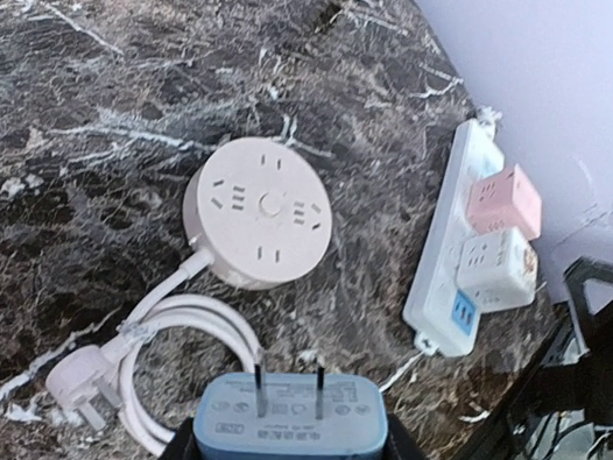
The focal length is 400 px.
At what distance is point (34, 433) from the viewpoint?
161 millimetres

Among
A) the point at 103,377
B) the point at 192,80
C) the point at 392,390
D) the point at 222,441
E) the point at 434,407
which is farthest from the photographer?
the point at 434,407

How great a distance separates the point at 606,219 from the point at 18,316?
73.0 centimetres

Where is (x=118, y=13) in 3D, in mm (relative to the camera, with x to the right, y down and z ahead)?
(-151, -176, 266)

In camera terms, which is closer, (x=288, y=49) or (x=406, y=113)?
(x=288, y=49)

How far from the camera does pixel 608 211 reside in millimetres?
514

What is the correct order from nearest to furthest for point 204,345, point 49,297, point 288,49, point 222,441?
point 222,441 < point 49,297 < point 204,345 < point 288,49

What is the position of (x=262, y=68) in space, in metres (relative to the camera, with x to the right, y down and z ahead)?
(-0.038, -0.144, 0.335)

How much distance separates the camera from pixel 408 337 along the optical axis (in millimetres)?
337

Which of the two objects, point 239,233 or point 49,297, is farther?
point 239,233

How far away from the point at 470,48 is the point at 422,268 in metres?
0.481

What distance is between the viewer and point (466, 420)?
0.353 m

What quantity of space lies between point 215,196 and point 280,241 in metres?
0.051

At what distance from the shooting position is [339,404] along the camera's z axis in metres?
0.085

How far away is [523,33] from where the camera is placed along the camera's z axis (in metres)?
0.542

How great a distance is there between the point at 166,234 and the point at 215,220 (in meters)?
0.037

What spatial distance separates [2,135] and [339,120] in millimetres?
287

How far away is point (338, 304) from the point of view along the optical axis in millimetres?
304

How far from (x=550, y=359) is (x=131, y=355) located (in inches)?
21.27

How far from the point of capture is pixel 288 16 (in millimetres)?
381

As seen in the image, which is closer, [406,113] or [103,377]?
[103,377]

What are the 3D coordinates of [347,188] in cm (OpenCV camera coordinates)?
(3.6, -3.7, 34.9)

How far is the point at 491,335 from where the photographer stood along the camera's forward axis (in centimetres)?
41.5
